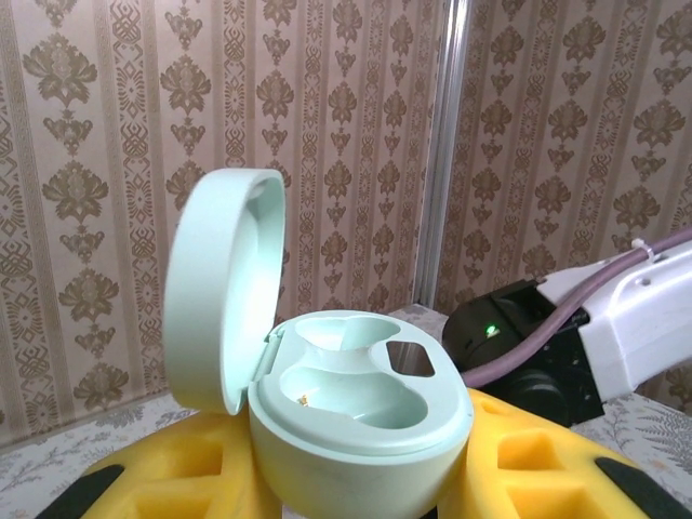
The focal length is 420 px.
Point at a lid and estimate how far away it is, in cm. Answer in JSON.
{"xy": [222, 287], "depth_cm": 5.5}
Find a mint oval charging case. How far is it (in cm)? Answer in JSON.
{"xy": [362, 427], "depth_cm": 6.0}
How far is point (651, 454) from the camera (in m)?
0.553
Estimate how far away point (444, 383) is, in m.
0.074
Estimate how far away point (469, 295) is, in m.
0.969
